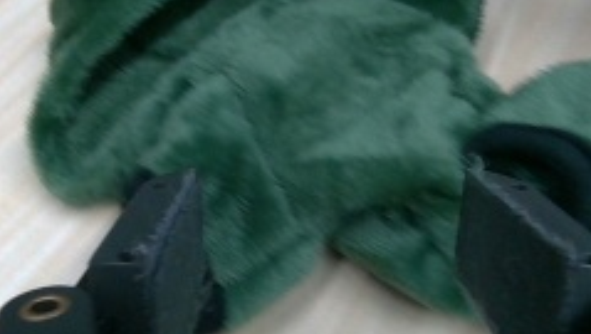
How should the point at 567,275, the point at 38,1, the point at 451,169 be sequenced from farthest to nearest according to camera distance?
1. the point at 38,1
2. the point at 451,169
3. the point at 567,275

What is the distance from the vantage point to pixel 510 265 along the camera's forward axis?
0.084 m

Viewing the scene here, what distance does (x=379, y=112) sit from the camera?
170 mm

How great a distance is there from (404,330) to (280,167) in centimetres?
6.6

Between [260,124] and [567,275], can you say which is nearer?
[567,275]

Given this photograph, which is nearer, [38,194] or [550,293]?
[550,293]

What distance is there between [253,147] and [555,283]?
0.339 ft

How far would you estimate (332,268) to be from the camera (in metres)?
0.183

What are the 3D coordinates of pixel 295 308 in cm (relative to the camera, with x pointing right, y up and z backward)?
(0.0, -4.6, -17.5)

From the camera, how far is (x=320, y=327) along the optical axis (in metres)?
0.172

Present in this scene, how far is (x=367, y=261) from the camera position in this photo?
0.563ft

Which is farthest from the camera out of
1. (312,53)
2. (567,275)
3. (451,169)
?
(312,53)

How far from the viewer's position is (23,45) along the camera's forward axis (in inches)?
9.30

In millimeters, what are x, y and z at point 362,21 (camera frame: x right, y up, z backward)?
(23, 51, -190)

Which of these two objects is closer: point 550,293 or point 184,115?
point 550,293

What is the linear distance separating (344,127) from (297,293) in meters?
0.057

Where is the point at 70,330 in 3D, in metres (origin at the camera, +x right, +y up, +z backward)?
(-0.027, -0.020, -0.064)

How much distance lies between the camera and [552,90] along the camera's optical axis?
15.9cm

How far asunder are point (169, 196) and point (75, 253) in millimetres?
110

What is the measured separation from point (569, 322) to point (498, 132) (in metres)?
0.090

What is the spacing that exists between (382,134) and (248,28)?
0.205ft

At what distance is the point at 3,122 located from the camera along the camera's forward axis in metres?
0.213

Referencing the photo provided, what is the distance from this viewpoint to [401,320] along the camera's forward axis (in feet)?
0.572
